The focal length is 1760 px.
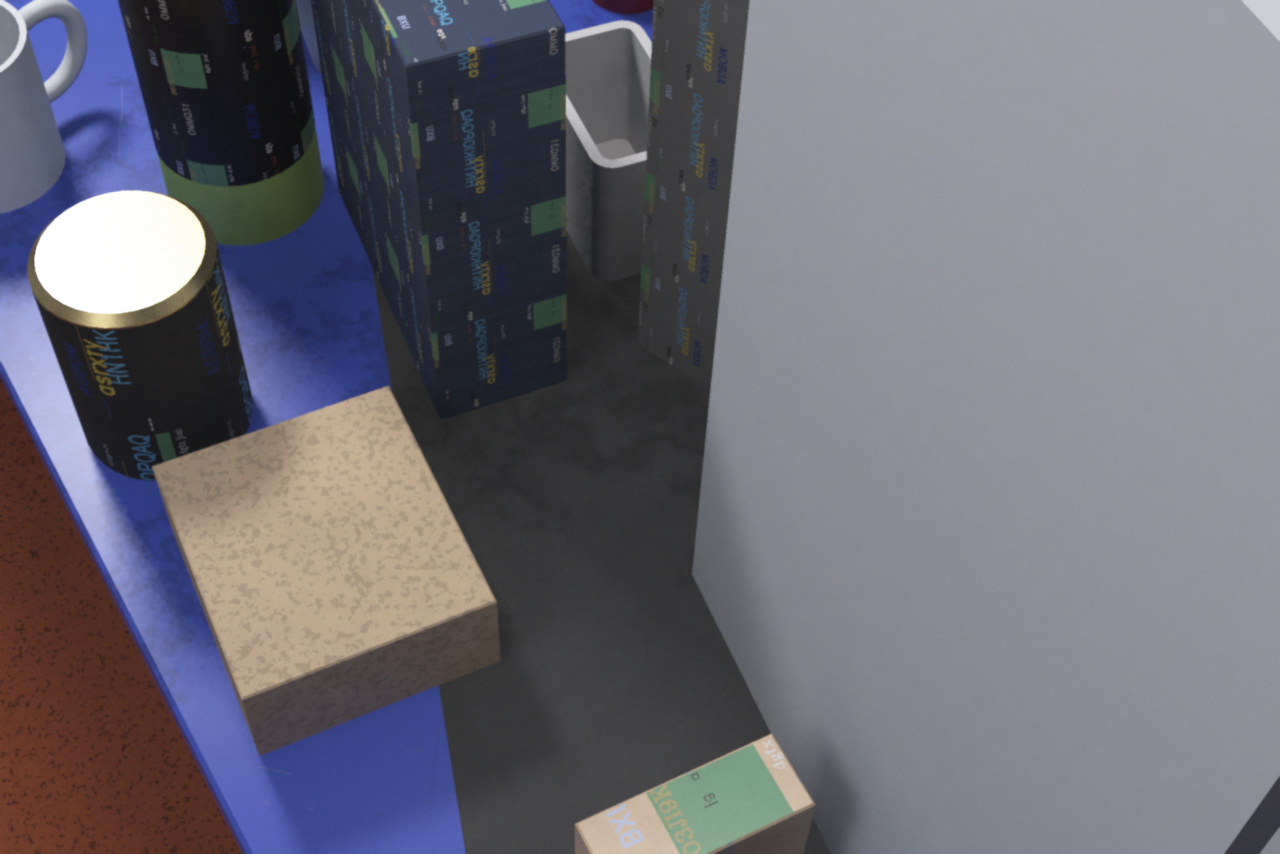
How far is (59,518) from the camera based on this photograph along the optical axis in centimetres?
161.5

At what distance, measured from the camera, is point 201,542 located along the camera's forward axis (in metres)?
0.692

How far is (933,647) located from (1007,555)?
73 millimetres

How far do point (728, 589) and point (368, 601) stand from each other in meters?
0.141

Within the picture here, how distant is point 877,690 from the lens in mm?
569

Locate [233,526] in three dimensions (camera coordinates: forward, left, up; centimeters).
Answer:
(69.7, 16.1, -3.9)

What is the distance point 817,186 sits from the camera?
0.496 meters

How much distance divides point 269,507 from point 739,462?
0.643ft

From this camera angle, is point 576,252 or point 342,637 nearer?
point 342,637

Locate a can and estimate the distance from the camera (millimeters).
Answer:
(142, 328), 685 millimeters

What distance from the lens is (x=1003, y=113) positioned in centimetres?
38.6

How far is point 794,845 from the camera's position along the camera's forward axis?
611mm

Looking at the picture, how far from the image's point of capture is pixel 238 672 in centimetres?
65.8

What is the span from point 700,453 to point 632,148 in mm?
193

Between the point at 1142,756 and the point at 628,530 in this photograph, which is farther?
the point at 628,530

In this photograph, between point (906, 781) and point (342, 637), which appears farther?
point (342, 637)

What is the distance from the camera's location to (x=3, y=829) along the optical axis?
4.692 feet

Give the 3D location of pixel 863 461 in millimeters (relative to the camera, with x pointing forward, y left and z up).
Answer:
(523, -66, -10)
